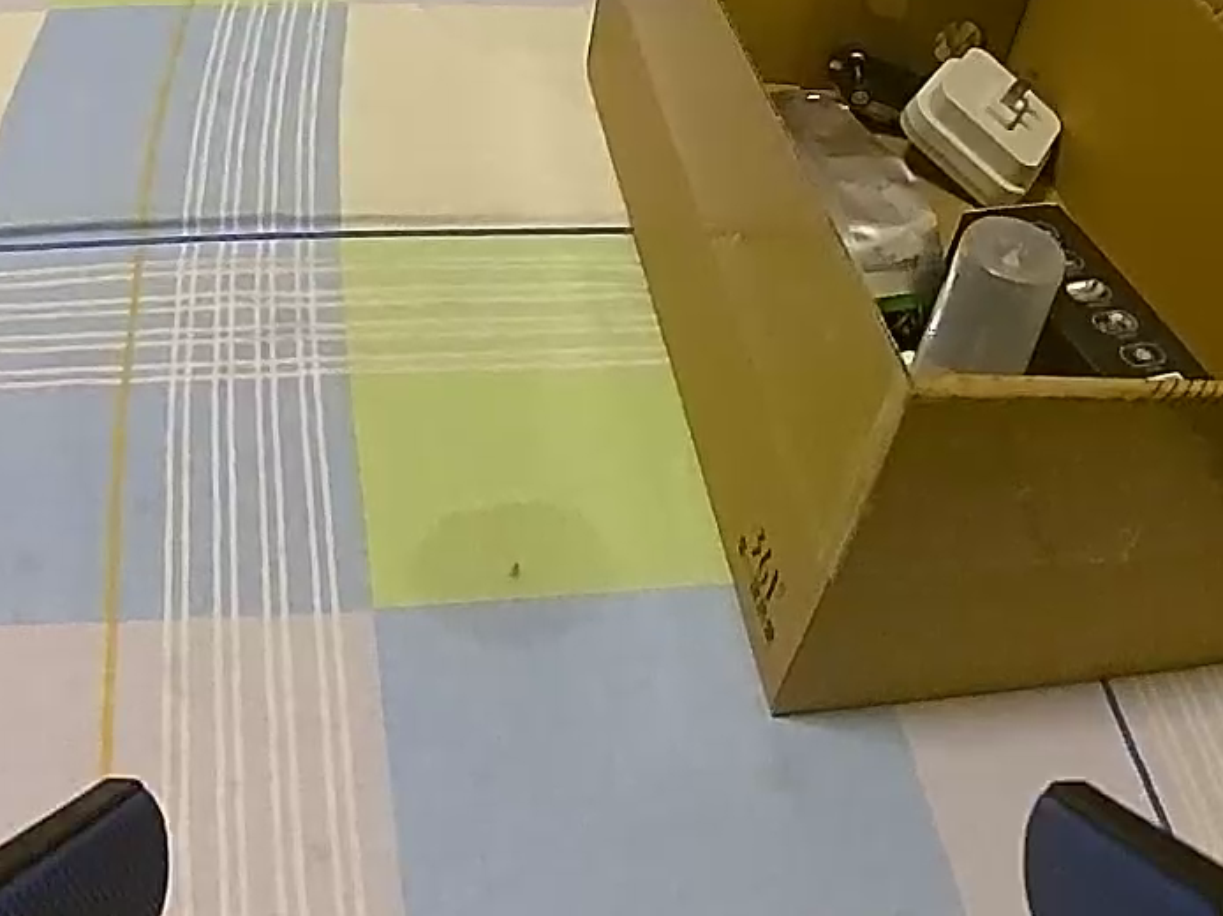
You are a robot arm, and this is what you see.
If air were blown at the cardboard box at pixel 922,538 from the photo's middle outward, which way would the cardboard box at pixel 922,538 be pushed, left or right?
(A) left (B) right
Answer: (B)
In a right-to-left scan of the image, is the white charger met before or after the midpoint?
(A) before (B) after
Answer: (A)
